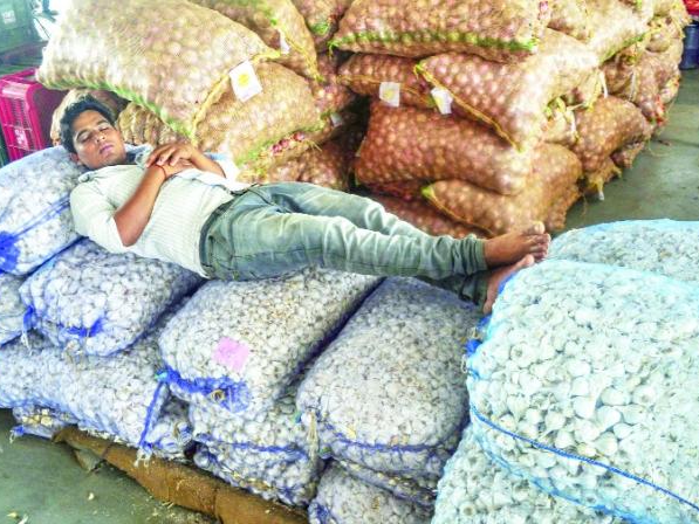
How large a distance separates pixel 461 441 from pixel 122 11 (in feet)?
6.00

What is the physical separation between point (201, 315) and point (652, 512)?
42.8 inches

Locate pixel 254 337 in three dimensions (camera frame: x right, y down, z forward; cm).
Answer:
(-23, 18, 152)

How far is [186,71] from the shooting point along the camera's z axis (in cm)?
203

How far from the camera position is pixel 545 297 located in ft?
3.66

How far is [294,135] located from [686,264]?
1.77 metres

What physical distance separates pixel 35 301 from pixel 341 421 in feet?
3.22

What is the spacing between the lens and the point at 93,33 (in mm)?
2163

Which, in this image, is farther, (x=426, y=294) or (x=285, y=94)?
(x=285, y=94)

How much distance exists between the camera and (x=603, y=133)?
307 cm

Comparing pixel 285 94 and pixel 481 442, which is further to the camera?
pixel 285 94

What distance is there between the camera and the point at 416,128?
2535 millimetres

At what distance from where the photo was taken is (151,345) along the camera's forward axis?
1.81 meters

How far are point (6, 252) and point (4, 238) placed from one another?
0.04 m

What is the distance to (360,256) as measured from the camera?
1.55 m

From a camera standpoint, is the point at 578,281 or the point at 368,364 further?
the point at 368,364

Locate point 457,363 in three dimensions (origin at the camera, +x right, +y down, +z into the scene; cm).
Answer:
(25, 23, 143)

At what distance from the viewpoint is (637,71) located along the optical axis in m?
3.46

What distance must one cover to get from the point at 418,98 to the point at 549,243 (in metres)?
1.19

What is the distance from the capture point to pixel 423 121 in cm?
253

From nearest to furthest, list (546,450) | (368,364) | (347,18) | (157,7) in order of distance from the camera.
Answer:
(546,450) < (368,364) < (157,7) < (347,18)

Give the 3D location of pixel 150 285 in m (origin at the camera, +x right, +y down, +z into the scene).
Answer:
(-0.57, 0.07, 1.77)

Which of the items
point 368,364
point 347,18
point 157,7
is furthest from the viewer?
point 347,18
